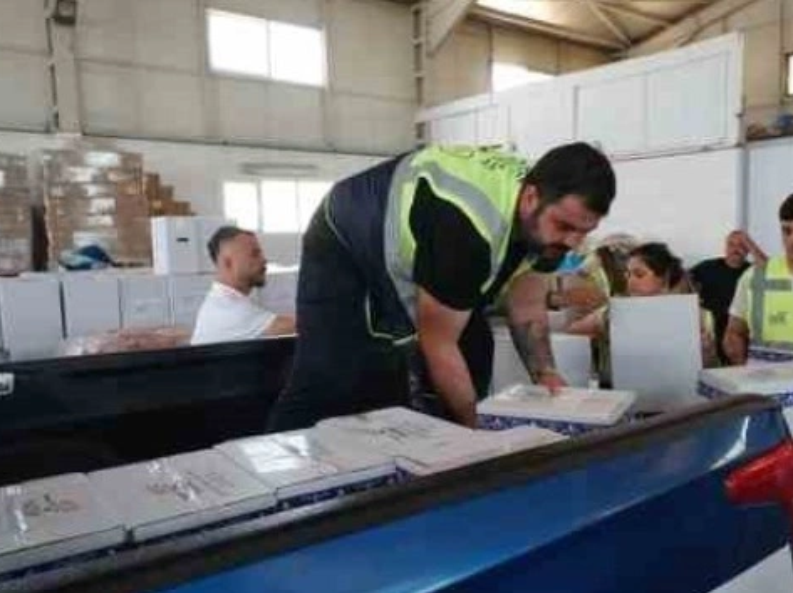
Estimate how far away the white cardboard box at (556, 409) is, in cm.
140.8
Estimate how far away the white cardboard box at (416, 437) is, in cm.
107.0
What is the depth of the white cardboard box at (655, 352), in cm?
196.1
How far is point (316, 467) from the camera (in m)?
0.961
